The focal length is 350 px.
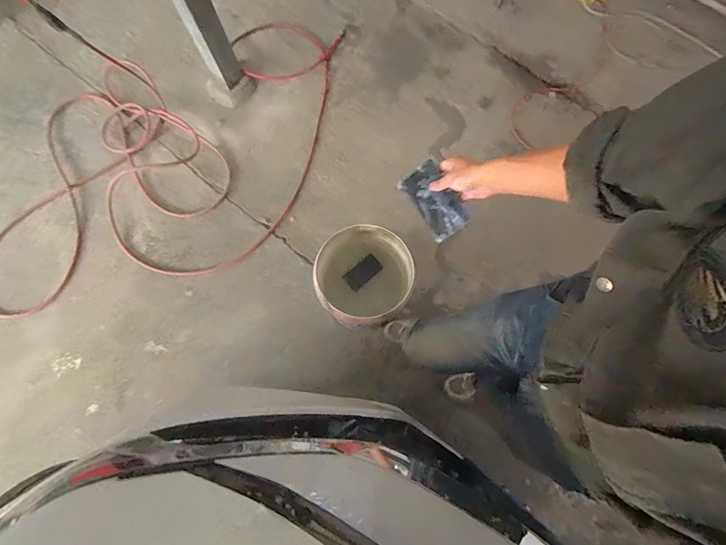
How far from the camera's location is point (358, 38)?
68.65 inches

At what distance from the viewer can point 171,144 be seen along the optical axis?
1.580 metres

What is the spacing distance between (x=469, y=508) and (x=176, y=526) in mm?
510

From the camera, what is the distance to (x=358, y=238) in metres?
1.194

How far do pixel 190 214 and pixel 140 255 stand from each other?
0.268 meters

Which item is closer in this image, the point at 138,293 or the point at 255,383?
the point at 255,383

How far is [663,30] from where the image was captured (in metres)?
1.638

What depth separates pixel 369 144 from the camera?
1.591 m

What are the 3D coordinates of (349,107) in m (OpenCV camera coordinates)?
(-0.064, -0.774, 1.623)

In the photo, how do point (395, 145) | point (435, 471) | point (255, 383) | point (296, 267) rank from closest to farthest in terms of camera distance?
point (435, 471)
point (255, 383)
point (296, 267)
point (395, 145)

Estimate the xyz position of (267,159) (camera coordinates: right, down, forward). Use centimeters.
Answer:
(-44.9, -53.3, 162.3)

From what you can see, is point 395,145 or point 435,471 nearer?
point 435,471

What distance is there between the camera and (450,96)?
5.219 feet

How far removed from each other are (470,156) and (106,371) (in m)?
1.762

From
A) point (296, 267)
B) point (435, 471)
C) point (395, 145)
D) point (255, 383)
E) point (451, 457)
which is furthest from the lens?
point (395, 145)

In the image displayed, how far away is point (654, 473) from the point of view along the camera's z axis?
0.241 metres

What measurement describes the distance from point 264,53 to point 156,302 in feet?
4.175

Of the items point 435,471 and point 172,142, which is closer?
point 435,471

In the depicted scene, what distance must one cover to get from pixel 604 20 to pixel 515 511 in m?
2.142

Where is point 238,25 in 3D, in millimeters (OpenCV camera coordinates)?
(-627, -1241, 1738)

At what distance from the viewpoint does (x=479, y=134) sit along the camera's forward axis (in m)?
1.515

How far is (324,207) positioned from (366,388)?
0.762 m

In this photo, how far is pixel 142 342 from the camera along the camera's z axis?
1.411 metres
